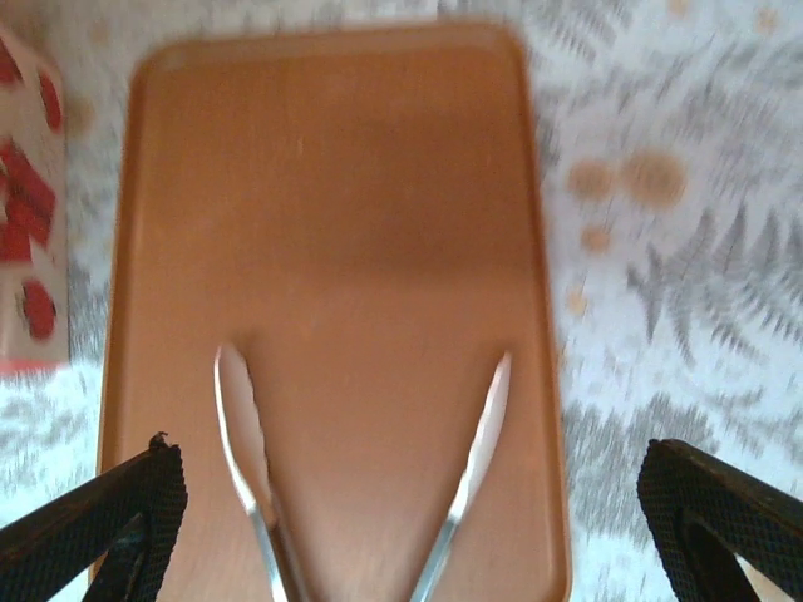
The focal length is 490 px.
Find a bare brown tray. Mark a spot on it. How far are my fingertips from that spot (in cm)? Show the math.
Where the fingertips would meet: pixel (413, 469), depth ≈ 9.6 cm
Bare brown tray: pixel (330, 213), depth ≈ 31.4 cm
Ahead = object depth − fingertip depth = 31.4 − 9.6 = 21.8 cm
Right of the fingertips ≈ -4.9 cm
Down from the fingertips ≈ -9.1 cm
Total distance = √(ahead² + right² + down²) = √(21.8² + (-4.9)² + (-9.1)²) = 24.1 cm
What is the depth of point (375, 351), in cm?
29.6
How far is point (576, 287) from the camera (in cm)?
30.2
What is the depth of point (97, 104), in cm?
34.4
